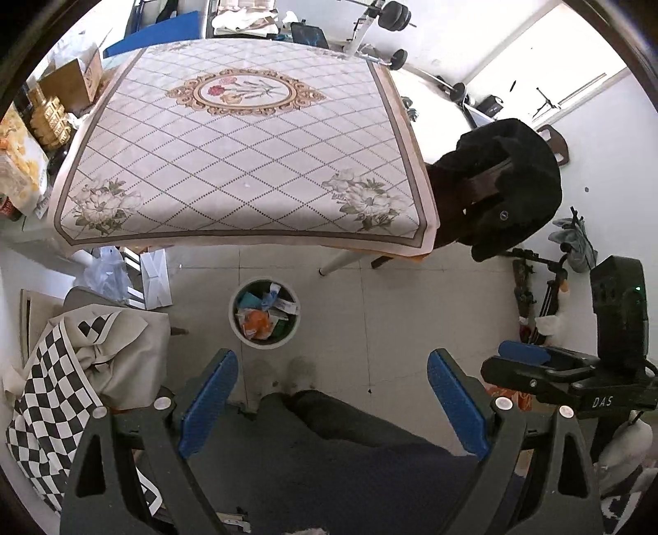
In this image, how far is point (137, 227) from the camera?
0.341m

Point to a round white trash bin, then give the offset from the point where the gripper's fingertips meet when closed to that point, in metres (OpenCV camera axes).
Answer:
(265,314), offset (-0.219, 0.079, 0.690)

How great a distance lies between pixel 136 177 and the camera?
0.333 meters

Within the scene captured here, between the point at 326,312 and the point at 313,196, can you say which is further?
the point at 326,312

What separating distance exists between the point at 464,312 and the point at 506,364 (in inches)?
60.17

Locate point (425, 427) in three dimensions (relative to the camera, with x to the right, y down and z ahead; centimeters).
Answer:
(53.4, 84.1, 119.0)

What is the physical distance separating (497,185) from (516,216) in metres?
0.164

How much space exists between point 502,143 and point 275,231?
94.0cm

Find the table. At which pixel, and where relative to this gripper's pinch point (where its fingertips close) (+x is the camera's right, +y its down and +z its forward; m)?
(243,136), offset (-0.174, -0.317, 0.288)

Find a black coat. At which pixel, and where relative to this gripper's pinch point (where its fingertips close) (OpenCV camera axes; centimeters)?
[506, 185], offset (70.7, -41.5, 66.0)

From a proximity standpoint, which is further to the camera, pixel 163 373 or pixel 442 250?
pixel 442 250

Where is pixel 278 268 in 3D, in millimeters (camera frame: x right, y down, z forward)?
(-239, -50, 1114)

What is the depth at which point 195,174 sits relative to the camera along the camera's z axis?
0.374m

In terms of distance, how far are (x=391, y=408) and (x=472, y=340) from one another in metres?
0.722

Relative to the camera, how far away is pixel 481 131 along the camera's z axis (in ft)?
2.611

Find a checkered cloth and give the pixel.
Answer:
(66,387)

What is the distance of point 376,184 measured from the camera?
496 millimetres

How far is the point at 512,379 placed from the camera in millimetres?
113

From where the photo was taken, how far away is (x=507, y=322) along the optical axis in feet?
5.292

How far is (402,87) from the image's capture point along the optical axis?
181.9cm

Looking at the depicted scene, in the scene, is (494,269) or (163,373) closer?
(163,373)
